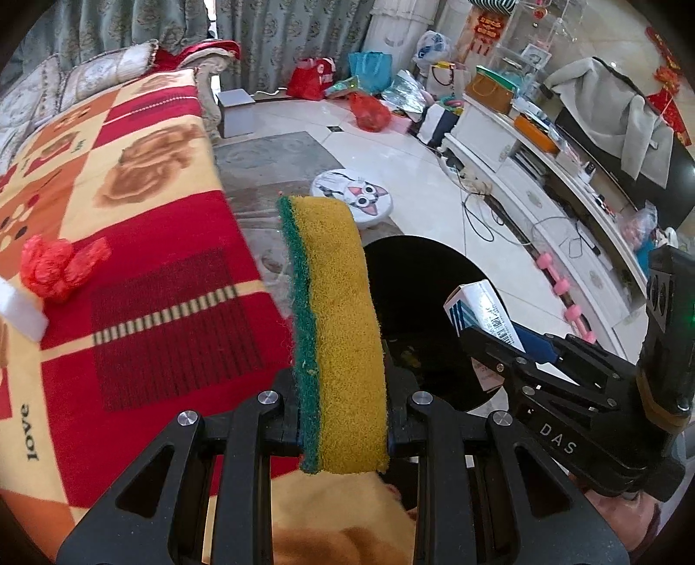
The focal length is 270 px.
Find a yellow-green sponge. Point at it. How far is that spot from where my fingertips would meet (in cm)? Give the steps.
Where the fingertips would meet: pixel (343, 354), depth ≈ 13.1 cm
Yellow-green sponge: pixel (339, 361), depth ≈ 7.5 cm
Ahead = object depth − fingertip depth = 7.5 − 13.1 = -5.6 cm
Right of the fingertips ≈ -0.1 cm
Down from the fingertips ≈ -1.2 cm
Distance = √(ahead² + right² + down²) = √((-5.6)² + (-0.1)² + (-1.2)²) = 5.7 cm
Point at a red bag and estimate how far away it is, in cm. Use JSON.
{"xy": [312, 75], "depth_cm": 150.0}
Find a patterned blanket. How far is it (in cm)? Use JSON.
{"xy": [174, 326], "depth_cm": 17.2}
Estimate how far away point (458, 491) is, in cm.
4.2
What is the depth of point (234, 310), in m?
0.191
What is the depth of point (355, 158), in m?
1.256
